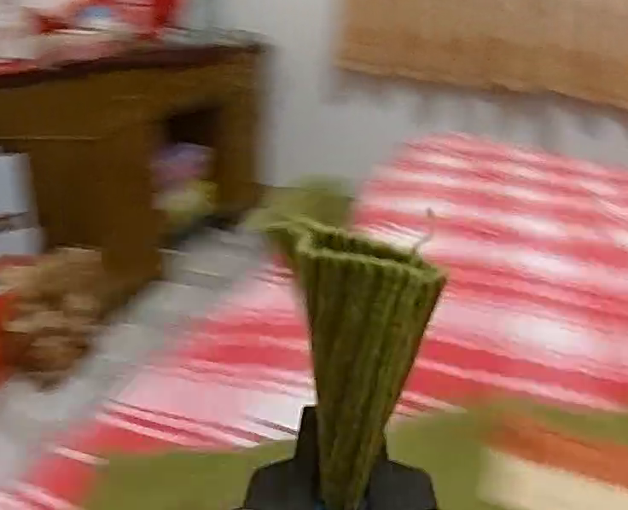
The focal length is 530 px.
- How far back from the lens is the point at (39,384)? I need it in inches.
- about 48.0in
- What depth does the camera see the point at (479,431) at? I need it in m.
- about 0.287m
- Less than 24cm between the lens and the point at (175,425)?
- no
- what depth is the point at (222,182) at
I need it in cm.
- about 224.4cm
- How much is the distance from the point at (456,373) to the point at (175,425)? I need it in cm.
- about 19.5cm
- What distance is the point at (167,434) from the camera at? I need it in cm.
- about 30.0cm
